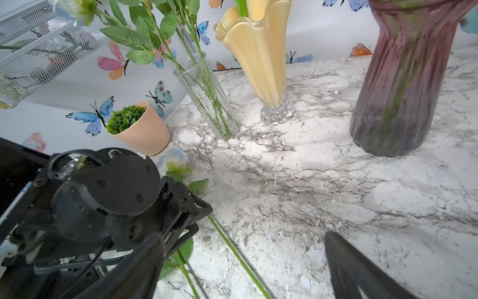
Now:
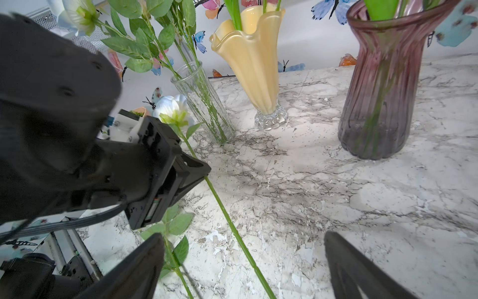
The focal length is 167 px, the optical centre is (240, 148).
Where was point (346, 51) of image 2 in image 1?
[358, 40]
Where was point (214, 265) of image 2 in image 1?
[219, 264]
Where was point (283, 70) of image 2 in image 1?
[290, 62]
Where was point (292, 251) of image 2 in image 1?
[301, 252]
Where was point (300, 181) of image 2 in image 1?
[308, 178]
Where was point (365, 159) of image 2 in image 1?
[379, 156]
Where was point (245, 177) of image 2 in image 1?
[251, 174]
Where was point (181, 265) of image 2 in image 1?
[186, 263]
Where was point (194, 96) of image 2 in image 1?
[197, 89]
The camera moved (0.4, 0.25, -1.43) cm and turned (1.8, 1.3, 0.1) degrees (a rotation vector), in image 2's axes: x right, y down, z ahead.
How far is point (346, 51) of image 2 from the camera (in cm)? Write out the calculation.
Match in image 1: (358, 40)
Lens distortion: small, but non-square pixels can throw off triangulation
Depth: about 48.2 cm
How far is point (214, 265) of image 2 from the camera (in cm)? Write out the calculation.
Match in image 1: (219, 264)
Lens distortion: small, but non-square pixels can throw off triangulation
Depth: about 29.1 cm
